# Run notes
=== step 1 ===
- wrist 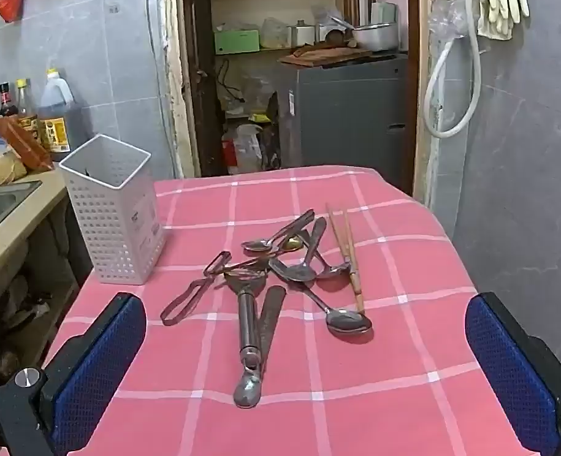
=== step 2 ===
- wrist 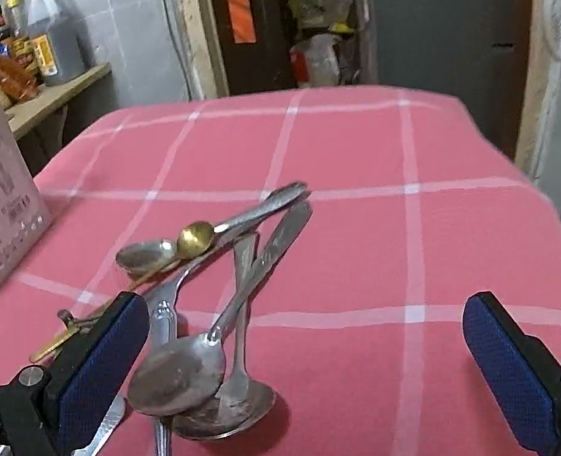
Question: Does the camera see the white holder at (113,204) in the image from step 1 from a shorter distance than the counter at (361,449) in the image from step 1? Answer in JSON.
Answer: {"result": false}

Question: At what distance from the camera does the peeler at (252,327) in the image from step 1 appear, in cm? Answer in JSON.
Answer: {"result_cm": 35.9}

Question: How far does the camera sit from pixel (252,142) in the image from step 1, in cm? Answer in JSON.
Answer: {"result_cm": 191.8}

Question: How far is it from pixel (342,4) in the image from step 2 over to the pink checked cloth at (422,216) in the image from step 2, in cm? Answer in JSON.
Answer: {"result_cm": 181.4}

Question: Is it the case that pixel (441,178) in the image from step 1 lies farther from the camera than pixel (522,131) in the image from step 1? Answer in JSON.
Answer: {"result": true}

